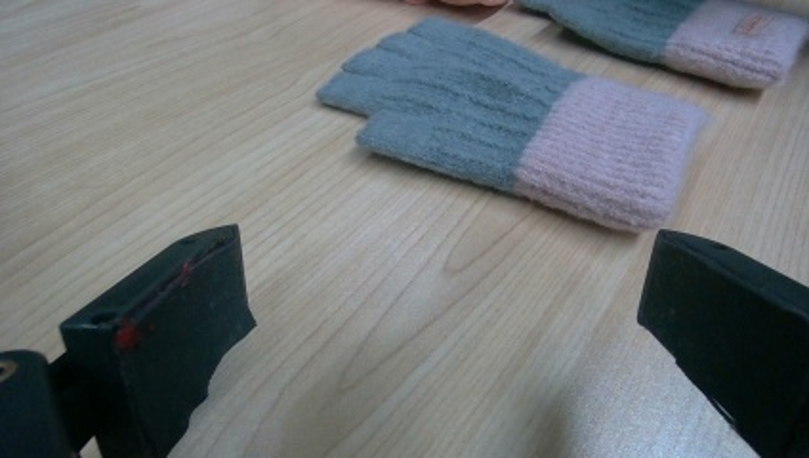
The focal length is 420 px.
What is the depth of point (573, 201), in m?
0.147
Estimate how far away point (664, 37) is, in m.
0.221
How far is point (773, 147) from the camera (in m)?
0.181
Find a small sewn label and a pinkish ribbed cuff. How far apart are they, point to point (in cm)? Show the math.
Small sewn label: at (756, 21), depth ≈ 22.0 cm
Pinkish ribbed cuff: at (601, 168), depth ≈ 14.7 cm
Gap in the image plane ≈ 14.7 cm
Depth gap = 22.0 − 14.7 = 7.3 cm
Straight-line distance = √(gap in the image plane² + depth gap²) = √(14.7² + 7.3²) = 16.4 cm
